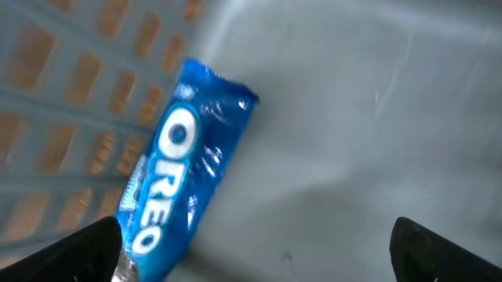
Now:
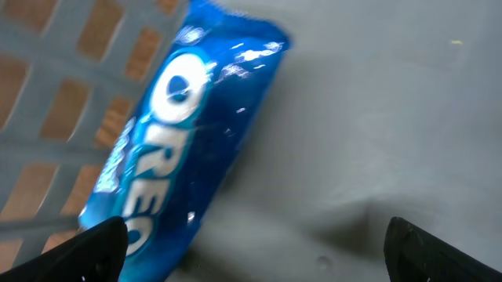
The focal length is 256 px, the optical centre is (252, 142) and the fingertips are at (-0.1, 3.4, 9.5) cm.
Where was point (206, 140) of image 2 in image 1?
[199, 170]
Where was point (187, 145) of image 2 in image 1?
[185, 174]
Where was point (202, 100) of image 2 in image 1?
[196, 141]
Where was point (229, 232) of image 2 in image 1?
[218, 236]
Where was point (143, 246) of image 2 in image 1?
[156, 247]
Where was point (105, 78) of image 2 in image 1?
[123, 127]
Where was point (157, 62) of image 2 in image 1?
[161, 110]
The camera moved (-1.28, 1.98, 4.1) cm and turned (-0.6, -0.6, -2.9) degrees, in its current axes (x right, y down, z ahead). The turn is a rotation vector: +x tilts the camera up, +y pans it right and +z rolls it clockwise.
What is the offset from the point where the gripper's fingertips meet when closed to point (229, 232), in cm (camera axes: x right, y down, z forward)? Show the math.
Same point in image 1: (218, 236)
Lens distortion: small
Corrected for the turn = (218, 236) rotated by (0.6, 0.6, 2.9) degrees = (216, 231)
Shift in x = 216 − 229 = -13 px
Pixels from centre = 216 − 252 = -36 px
Depth = (focal length × move right − pixels from centre × move ahead) / shift = (256 × (-1.28) − (-36) × 4.1) / (-13) = (-327.68 − (-147.6)) / (-13) = -180.08 / (-13) = 13.9 cm
Right of the camera = (x − centre x) × depth / focal length = (229 − 252) × 13.9 / 256 = -1.2 cm
Down from the camera = (y − centre y) × depth / focal length = (232 − 142) × 13.9 / 256 = 4.9 cm
From the fingertips = (right, down, depth) − fingertips = (-1.2, 4.9, 13.9) − (-0.1, 3.4, 9.5) = (-1.1, 1.5, 4.4) cm
Would closing now pinch that exact spot? no
